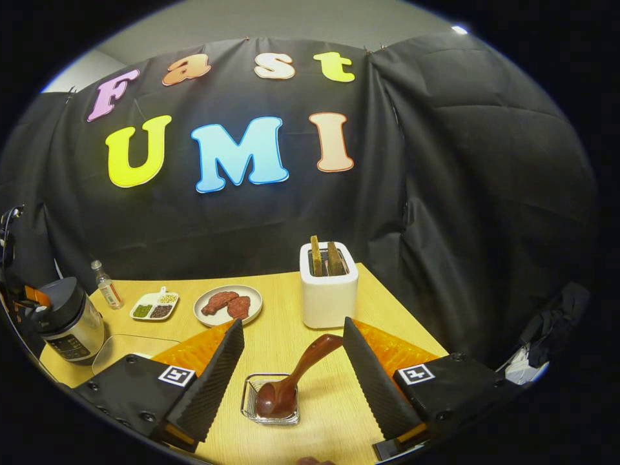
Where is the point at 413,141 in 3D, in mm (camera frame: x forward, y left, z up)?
(801, -493, 479)

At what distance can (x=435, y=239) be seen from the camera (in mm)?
806

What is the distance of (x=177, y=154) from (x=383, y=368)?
0.88 m

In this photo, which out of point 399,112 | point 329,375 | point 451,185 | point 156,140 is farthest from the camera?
point 399,112

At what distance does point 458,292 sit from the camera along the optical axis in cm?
69.0

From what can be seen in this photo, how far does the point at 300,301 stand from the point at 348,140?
761 mm

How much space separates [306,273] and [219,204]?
1.639 ft

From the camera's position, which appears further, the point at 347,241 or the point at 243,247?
the point at 347,241

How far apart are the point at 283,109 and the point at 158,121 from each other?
20.73 inches

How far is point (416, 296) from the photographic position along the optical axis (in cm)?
86.1

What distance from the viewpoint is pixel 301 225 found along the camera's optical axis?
857 millimetres

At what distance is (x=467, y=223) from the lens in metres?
0.66

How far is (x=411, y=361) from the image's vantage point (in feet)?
0.26

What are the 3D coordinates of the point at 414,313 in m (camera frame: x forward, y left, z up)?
(0.856, -0.523, -0.443)

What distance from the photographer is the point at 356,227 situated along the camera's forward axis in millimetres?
938

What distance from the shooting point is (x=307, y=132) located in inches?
30.35

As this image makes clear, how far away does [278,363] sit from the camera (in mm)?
357

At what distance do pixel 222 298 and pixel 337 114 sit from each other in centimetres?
94.2

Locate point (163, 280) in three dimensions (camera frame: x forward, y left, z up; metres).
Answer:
(0.683, 0.604, -0.226)

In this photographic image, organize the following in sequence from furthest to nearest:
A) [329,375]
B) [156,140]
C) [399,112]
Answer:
1. [399,112]
2. [156,140]
3. [329,375]

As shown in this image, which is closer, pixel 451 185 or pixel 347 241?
pixel 451 185

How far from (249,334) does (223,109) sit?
89.0 cm

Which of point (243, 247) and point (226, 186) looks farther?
point (243, 247)
